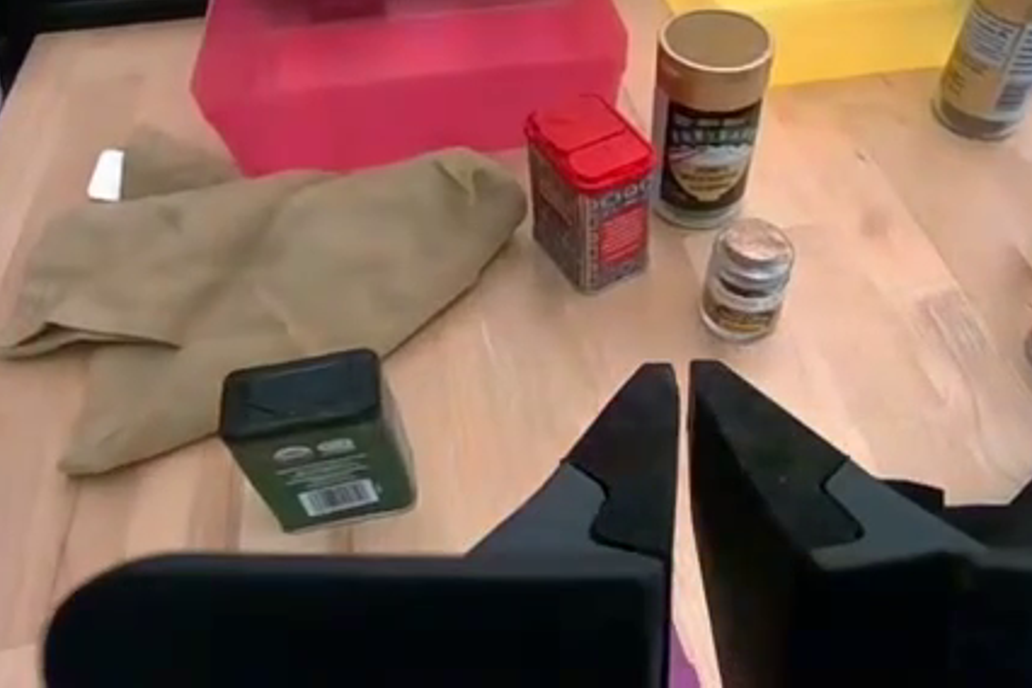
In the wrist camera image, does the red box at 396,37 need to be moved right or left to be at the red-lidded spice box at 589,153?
right
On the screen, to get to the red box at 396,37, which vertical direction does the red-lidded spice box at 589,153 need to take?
up
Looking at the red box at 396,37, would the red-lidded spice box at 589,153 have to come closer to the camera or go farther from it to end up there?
farther
